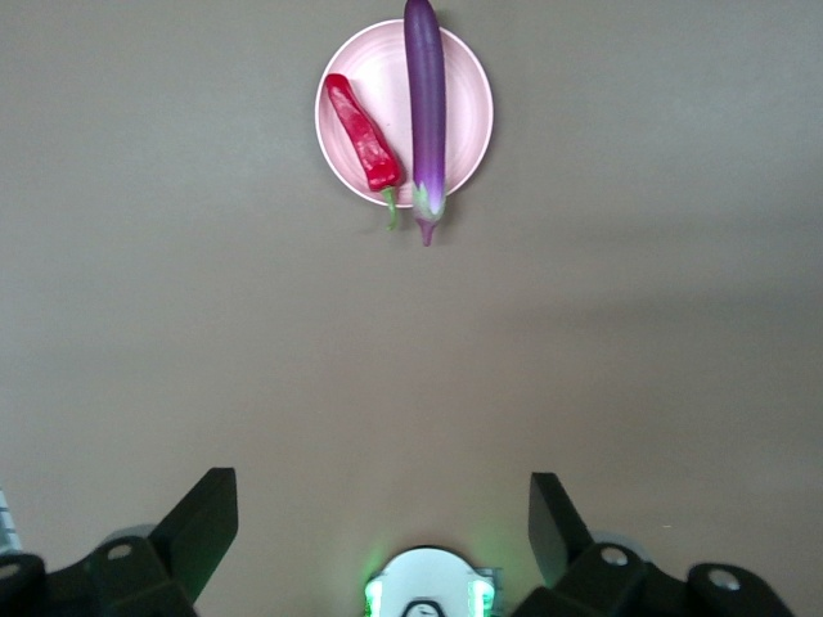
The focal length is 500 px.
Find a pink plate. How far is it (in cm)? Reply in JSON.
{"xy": [369, 58], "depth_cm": 55.5}
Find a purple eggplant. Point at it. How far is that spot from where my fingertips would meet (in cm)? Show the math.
Where the fingertips would meet: pixel (384, 502), depth ≈ 16.4 cm
Purple eggplant: pixel (421, 28), depth ≈ 49.9 cm
Forward = object depth - fingertip depth = 49.9 - 16.4 = 33.5 cm
Right of the fingertips ≈ 1.6 cm
Down from the fingertips ≈ -35.0 cm
Straight-line distance = √(forward² + right² + down²) = √(33.5² + 1.6² + (-35.0)²) = 48.5 cm
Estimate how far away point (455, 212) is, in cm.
60.4
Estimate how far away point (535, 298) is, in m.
0.626
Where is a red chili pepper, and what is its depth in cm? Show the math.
Position in the image: (378, 161)
Edges: (338, 74), (395, 200)
Size in pixels = √((395 - 338)² + (200 - 74)²) = 138 px
Actual size ≈ 14.7 cm
Distance from the camera = focal length × actual size / size in pixels = 500 × 14.7 / 138 = 53.3 cm
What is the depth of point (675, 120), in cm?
56.0
